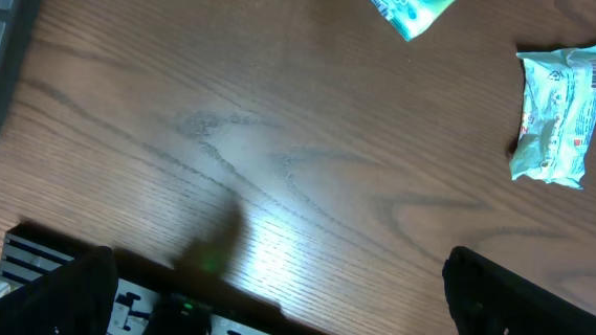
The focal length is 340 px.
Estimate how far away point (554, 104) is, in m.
0.310
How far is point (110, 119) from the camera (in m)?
0.332
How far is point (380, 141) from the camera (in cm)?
32.9
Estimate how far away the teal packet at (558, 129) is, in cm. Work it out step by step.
True size ~ 12.4 cm
Opposite edges: (555, 182), (564, 49)
Size in the image = sqrt((564 - 555)**2 + (182 - 49)**2) = 133 px
Depth = focal length * true size / size in the image = 340 * 12.4 / 133 = 31.7 cm
